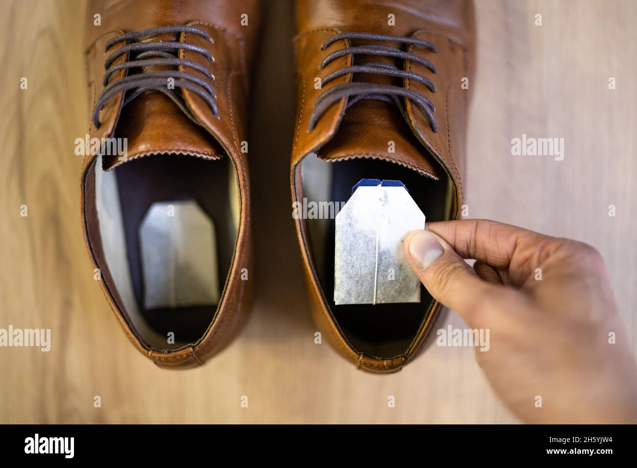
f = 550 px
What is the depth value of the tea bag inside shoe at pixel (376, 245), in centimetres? The depth is 30.6 centimetres.
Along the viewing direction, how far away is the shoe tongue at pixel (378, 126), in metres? About 0.300 metres.
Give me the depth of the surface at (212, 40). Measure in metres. The camera is 0.330 metres from the surface at (212, 40).
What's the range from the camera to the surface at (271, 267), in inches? 14.7 inches from the camera.
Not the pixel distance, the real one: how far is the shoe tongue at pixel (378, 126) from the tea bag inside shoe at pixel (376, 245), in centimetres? Looks like 6.5 centimetres.
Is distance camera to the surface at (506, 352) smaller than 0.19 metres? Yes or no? No
